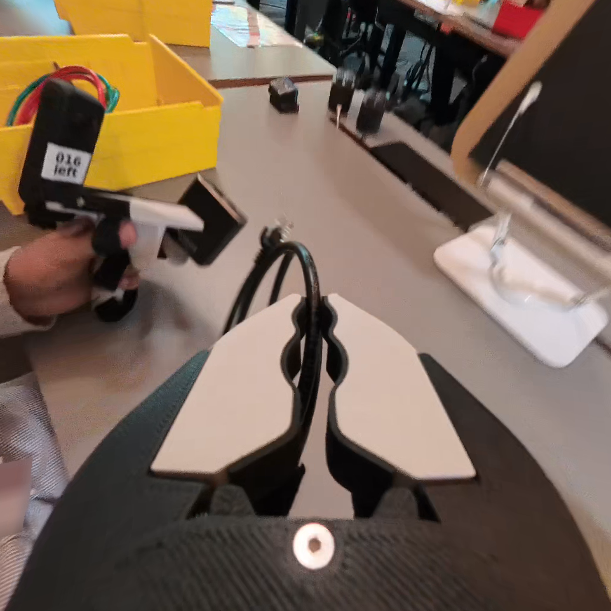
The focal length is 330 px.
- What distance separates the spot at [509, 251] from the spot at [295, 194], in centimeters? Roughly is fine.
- 35 centimeters
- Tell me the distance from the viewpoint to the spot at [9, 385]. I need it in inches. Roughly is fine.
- 16 inches
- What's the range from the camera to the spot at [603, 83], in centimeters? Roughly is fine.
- 31 centimeters
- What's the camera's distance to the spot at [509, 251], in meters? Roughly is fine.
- 0.52 meters
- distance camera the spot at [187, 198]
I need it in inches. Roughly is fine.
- 11 inches
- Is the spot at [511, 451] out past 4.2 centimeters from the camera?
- yes
